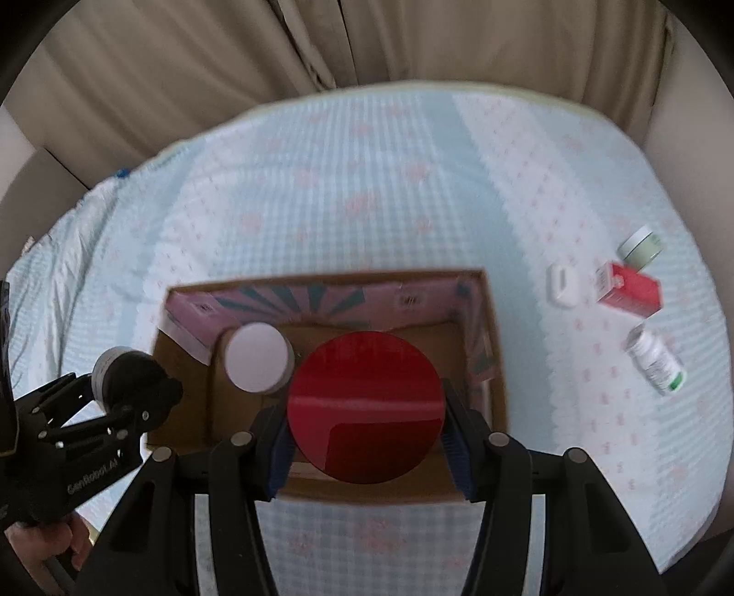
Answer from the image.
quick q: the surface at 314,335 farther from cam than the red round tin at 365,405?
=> Yes
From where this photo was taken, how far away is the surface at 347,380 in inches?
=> 3.5 inches
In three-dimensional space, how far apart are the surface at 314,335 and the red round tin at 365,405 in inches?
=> 7.7 inches
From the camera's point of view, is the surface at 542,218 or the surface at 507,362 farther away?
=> The surface at 542,218
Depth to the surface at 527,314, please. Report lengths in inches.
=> 10.3 inches
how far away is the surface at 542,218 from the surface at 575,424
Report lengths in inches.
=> 10.0 inches
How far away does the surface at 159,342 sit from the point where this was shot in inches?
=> 8.6 inches
